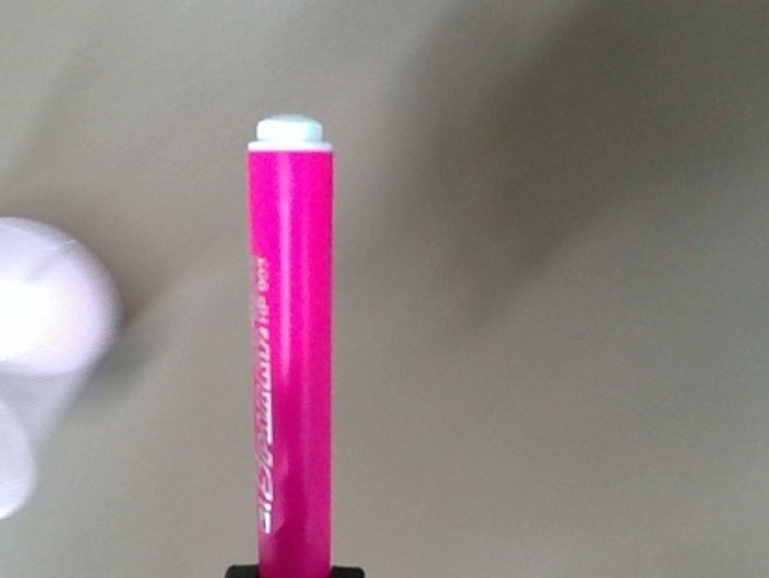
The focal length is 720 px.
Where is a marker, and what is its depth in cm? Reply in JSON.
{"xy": [288, 162], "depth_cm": 12.0}
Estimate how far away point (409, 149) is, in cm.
26.4
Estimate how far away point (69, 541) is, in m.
0.421
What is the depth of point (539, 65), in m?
0.243
